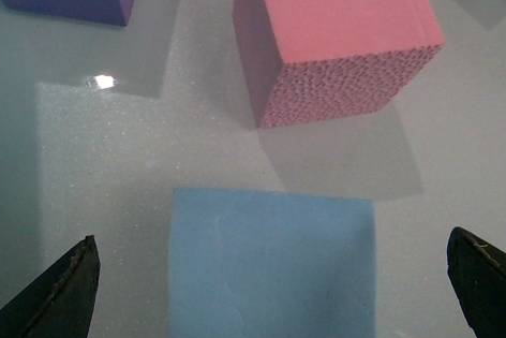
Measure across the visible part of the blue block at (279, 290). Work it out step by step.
Real size: about 5.4 cm
Edges: (168, 290), (375, 290)
Apparent size = 375 - 168 = 207 px
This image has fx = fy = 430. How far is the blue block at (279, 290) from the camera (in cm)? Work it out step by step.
Distance from the camera = focal length * real size / apparent size = 430 * 5.4 / 207 = 11.2 cm
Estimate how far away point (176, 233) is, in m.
0.12
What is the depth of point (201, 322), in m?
0.11
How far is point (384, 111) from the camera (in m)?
0.20
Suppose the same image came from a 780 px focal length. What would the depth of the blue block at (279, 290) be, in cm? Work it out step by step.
Distance from the camera = focal length * real size / apparent size = 780 * 5.4 / 207 = 20.3 cm
